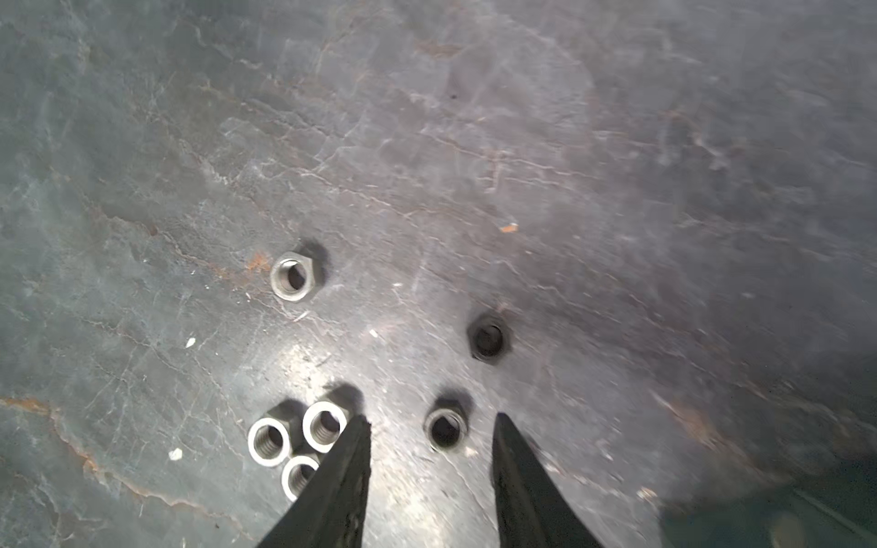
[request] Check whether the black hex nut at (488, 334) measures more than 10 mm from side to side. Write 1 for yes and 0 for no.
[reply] 1
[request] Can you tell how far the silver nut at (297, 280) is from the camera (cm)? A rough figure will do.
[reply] 17
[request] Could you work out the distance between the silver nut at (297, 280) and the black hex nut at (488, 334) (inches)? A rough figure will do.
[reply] 4
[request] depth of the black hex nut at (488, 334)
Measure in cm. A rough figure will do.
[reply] 16
